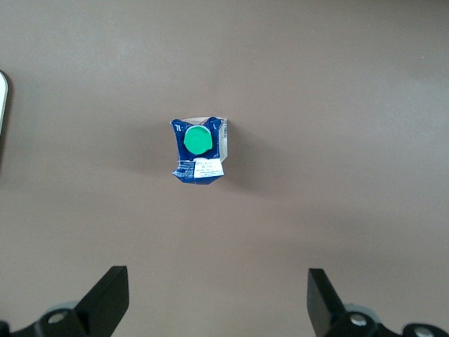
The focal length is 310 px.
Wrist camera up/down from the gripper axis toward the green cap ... up
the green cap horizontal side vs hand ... left
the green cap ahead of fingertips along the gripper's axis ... 0.20 m
